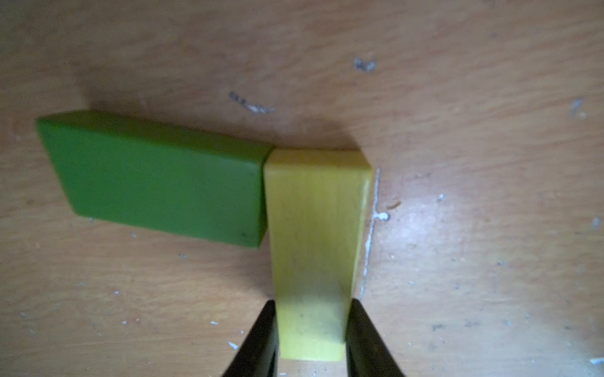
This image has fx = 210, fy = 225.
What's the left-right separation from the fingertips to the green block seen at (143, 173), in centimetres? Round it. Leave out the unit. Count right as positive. -5
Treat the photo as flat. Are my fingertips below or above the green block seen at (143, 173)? below
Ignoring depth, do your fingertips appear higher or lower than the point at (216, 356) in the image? higher
